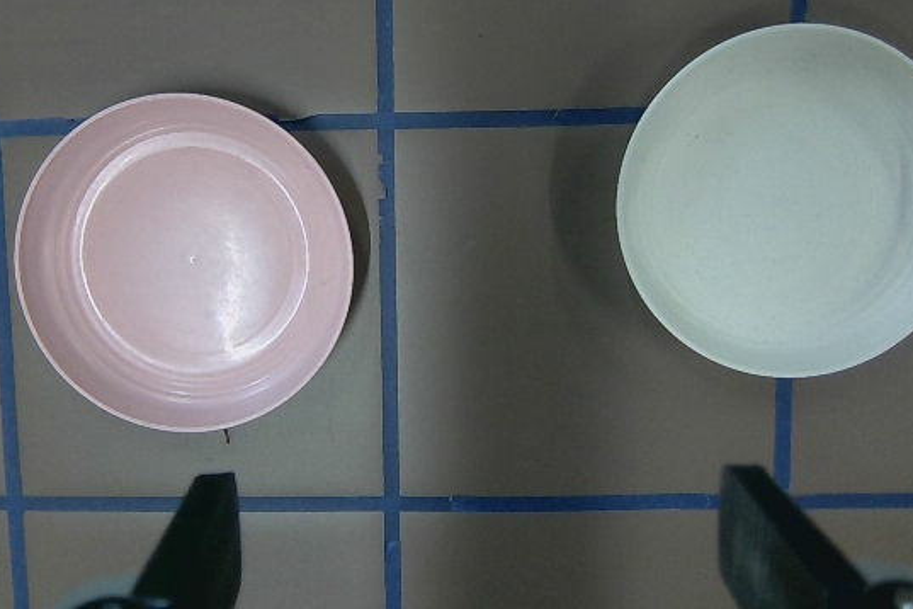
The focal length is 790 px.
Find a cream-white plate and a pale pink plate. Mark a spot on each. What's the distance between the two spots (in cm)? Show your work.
Cream-white plate: at (791, 203), depth ~ 46.6 cm
Pale pink plate: at (184, 262), depth ~ 48.8 cm
Difference across the image ~ 36.7 cm
Depth difference = 48.8 - 46.6 = 2.2 cm
Distance = sqrt(difference across the image**2 + depth difference**2) = sqrt(36.7**2 + 2.2**2) = 36.8 cm
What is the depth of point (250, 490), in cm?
50.4
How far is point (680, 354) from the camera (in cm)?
48.4
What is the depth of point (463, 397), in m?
0.49
